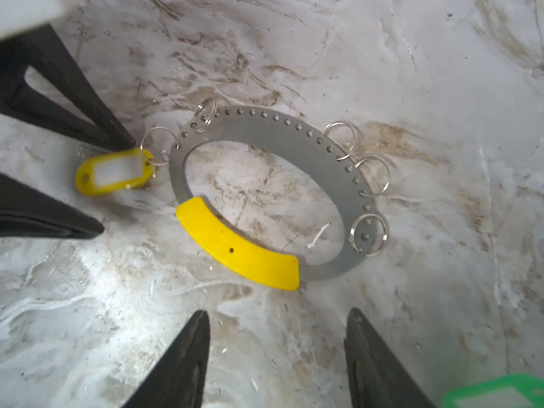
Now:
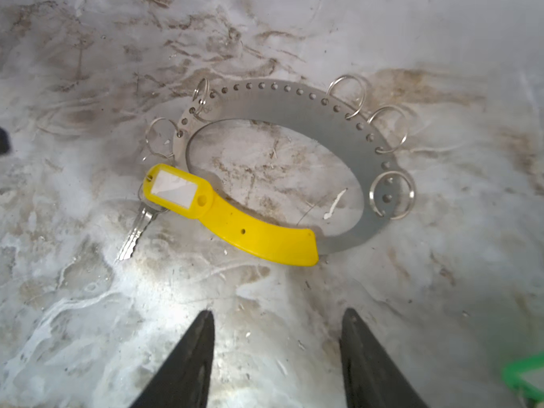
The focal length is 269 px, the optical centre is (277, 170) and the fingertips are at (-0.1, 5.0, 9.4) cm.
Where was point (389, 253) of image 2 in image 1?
[360, 286]
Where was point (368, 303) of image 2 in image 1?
[338, 329]
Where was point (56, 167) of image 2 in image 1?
[37, 157]
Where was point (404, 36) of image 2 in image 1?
[392, 96]
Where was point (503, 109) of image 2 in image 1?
[463, 174]
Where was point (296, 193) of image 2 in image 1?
[285, 221]
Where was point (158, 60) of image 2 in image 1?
[163, 69]
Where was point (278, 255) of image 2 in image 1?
[262, 277]
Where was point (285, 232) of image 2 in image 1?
[271, 256]
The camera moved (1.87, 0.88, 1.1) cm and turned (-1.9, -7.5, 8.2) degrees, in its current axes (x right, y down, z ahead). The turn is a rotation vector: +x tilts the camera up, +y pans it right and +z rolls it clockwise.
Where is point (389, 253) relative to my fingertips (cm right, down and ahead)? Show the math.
Match in image 1: (360, 286)
Lens distortion: small
Corrected for the turn = (360, 286) rotated by (1.9, 7.5, -8.2) degrees = (415, 266)
Disparity in x = 415 - 389 = 26 px
Pixels from centre = 415 - 277 = 138 px
Depth = (focal length × move right - pixels from centre × move ahead) / disparity = (269 × 1.87 - 138 × 1.1) / 26 = (503.03 - 151.8) / 26 = 351.23 / 26 = 13.5 cm
Right of the camera ≈ 5.6 cm
Down from the camera ≈ 3.9 cm
Offset = (right, down, depth) - fingertips = (5.6, 3.9, 13.5) - (-0.1, 5.0, 9.4) = (5.7, -1.1, 4.1) cm
Between the fingers? no
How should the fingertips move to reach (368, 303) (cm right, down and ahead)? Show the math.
Match in image 1: (338, 329)
Lens distortion: small
Corrected for the turn = (338, 329) rotated by (1.9, 7.5, -8.2) degrees = (397, 311)
Disparity in x = 397 - 368 = 29 px
Pixels from centre = 397 - 277 = 120 px
Depth = (focal length × move right - pixels from centre × move ahead) / disparity = (269 × 1.87 - 120 × 1.1) / 29 = (503.03 - 132) / 29 = 371.03 / 29 = 12.8 cm
Right of the camera ≈ 4.4 cm
Down from the camera ≈ 5.9 cm
Offset = (right, down, depth) - fingertips = (4.4, 5.9, 12.8) - (-0.1, 5.0, 9.4) = (4.5, 0.9, 3.4) cm
Between the fingers? no
